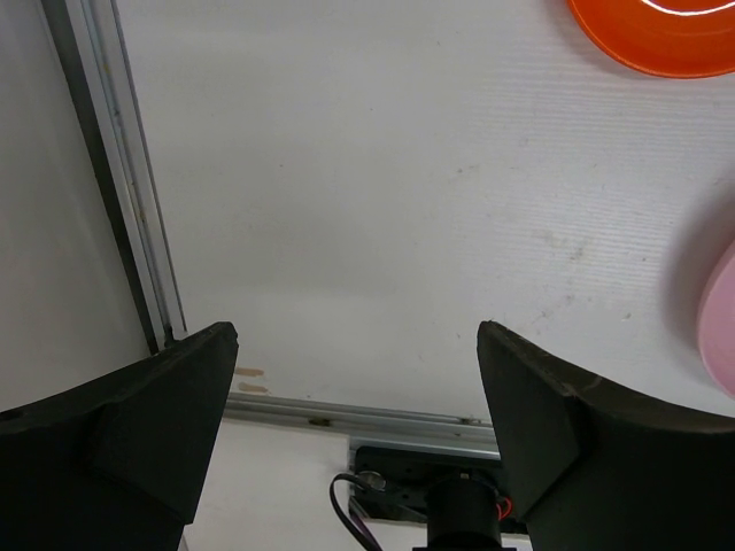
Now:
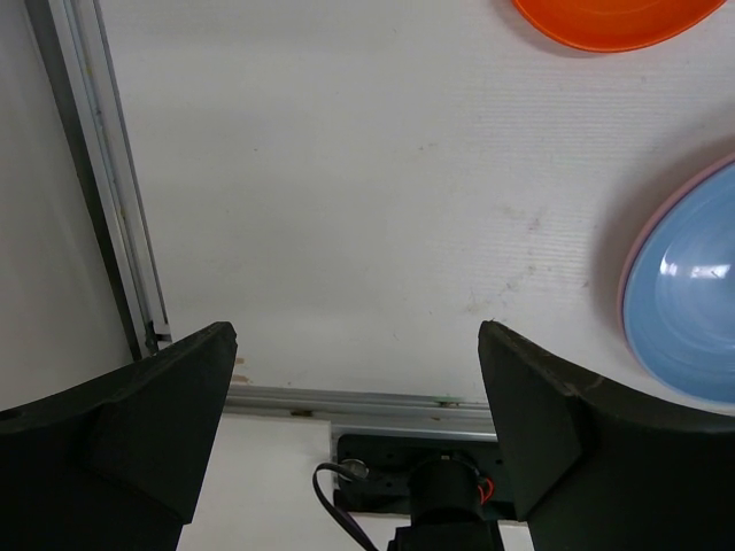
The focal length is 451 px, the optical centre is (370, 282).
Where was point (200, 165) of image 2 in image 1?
[223, 178]
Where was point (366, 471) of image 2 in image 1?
[384, 483]
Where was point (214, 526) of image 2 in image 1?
[229, 521]
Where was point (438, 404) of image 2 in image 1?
[459, 421]
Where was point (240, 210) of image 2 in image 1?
[264, 225]
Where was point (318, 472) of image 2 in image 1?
[335, 482]
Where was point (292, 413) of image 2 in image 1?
[310, 422]
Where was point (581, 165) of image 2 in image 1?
[635, 195]
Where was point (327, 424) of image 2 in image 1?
[346, 437]
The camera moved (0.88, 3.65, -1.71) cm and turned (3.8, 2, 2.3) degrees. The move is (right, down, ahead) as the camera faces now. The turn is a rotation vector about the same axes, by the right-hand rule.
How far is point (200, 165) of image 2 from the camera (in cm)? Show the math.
In image 1: (223, 178)
Lens distortion: small
Corrected for the turn = (223, 178) rotated by (-3.8, -2, -2.3) degrees = (204, 214)
Parallax in y = 214 - 165 = 49 px
Pixels from centre = 214 - 282 = -68 px
Depth = (focal length * move down - pixels from centre * move ahead) / parallax = (451 * 3.65 - (-68) * (-1.71)) / 49 = (1646.15 - 116.28) / 49 = 1529.87 / 49 = 31.2 cm
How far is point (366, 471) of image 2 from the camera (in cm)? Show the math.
In image 1: (384, 483)
Lens distortion: small
Corrected for the turn = (384, 483) rotated by (-3.8, -2, -2.3) degrees = (377, 519)
Parallax in y = 519 - 471 = 48 px
Pixels from centre = 519 - 282 = 237 px
Depth = (focal length * move down - pixels from centre * move ahead) / parallax = (451 * 3.65 - 237 * (-1.71)) / 48 = (1646.15 - (-405.27)) / 48 = 2051.42 / 48 = 42.7 cm
